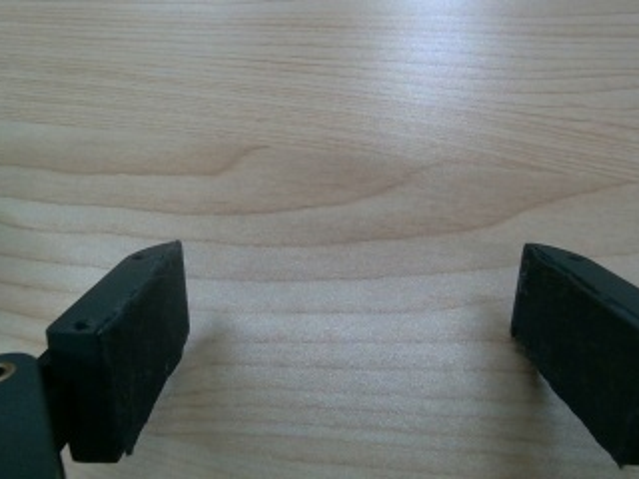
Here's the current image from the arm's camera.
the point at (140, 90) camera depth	6.0 inches
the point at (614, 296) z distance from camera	2.6 inches
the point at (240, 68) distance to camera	6.2 inches
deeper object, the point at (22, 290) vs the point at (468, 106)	the point at (468, 106)
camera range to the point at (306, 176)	5.1 inches
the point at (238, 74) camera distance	6.1 inches
